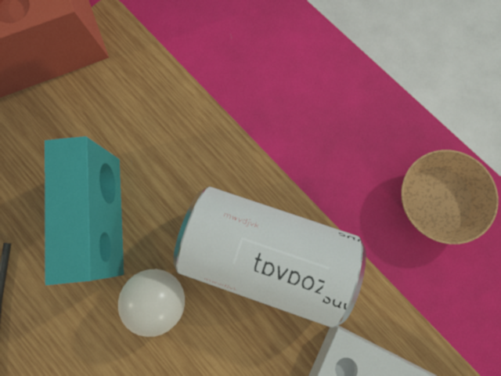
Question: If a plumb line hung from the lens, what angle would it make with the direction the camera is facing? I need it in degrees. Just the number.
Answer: 10

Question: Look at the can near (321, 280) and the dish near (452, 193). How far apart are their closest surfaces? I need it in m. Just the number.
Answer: 0.044

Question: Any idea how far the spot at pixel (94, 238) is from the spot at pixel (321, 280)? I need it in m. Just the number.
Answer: 0.153

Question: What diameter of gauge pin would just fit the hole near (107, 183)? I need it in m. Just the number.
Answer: 0.032

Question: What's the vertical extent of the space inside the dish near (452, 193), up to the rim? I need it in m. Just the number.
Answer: 0.019

